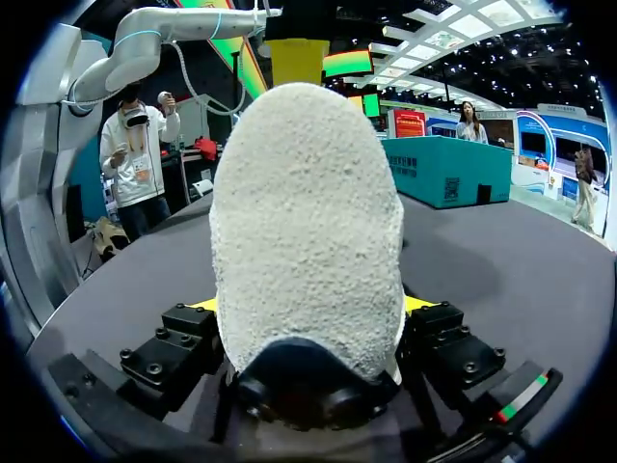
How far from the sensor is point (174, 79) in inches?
143.95

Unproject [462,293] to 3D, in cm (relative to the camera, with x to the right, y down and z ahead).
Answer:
(12.6, 6.1, 13.0)

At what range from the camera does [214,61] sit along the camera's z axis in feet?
12.822

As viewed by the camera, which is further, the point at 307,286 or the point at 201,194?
the point at 201,194

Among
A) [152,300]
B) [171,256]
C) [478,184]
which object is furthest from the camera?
[478,184]

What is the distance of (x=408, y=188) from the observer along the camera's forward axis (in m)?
0.442

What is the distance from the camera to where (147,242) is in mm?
302

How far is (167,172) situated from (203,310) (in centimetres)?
226.2

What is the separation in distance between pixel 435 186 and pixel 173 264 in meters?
0.454

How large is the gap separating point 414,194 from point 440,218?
136mm

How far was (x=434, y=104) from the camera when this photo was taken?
5724 millimetres

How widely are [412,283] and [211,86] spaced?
635.1cm

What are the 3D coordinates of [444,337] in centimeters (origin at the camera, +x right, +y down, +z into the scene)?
(5.1, 4.4, 5.7)

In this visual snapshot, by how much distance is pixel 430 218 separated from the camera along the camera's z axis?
302 millimetres

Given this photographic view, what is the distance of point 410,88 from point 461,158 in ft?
26.751

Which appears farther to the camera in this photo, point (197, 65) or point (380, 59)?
point (380, 59)

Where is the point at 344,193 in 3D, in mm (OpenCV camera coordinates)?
(8, -8, 54)

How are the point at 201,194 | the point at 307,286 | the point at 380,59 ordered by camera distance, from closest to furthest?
the point at 307,286 → the point at 201,194 → the point at 380,59

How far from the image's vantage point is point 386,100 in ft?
19.872

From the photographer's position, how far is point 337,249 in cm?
5.2

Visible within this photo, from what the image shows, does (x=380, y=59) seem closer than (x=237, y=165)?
No

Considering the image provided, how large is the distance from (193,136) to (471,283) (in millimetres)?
5442

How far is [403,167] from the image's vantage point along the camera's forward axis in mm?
451
